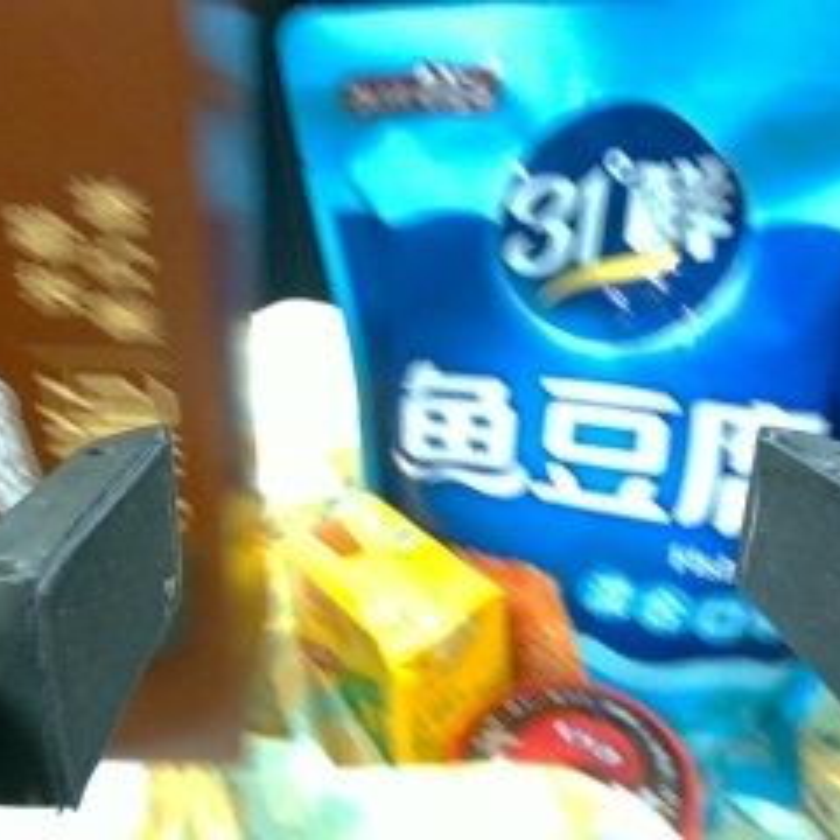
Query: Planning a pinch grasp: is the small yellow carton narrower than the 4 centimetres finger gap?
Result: nope
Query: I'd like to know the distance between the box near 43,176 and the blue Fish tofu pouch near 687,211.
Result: 15.1 centimetres
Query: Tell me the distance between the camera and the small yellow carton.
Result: 21.4 centimetres
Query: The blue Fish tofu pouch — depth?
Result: 19.3 centimetres
